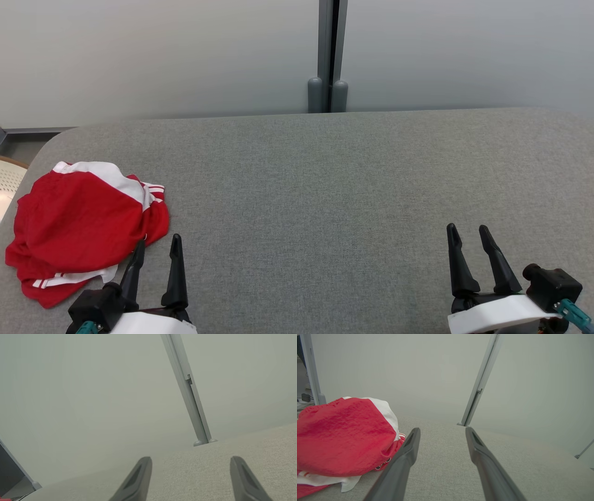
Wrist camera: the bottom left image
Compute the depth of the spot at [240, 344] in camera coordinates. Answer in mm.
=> 592 mm
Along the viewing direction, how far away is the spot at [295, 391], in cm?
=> 57.3 cm
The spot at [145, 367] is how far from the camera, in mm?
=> 739 mm
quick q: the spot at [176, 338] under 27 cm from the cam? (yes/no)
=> no
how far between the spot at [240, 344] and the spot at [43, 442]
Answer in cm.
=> 95.8 cm
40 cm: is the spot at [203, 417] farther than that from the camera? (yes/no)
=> yes
